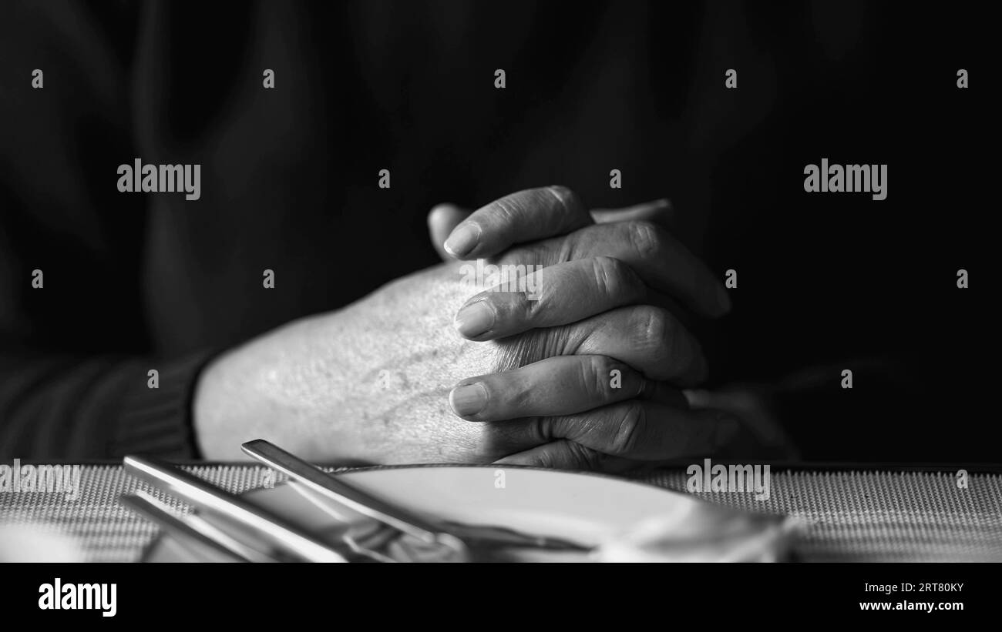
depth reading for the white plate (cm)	54.3
